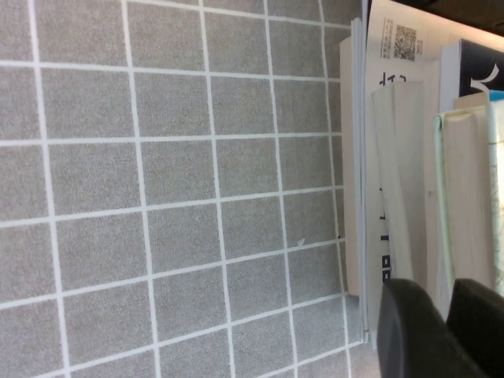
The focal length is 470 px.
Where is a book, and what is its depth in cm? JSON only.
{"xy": [494, 108], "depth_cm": 23.0}
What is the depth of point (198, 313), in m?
0.29
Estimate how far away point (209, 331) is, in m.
0.30
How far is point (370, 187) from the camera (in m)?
0.31
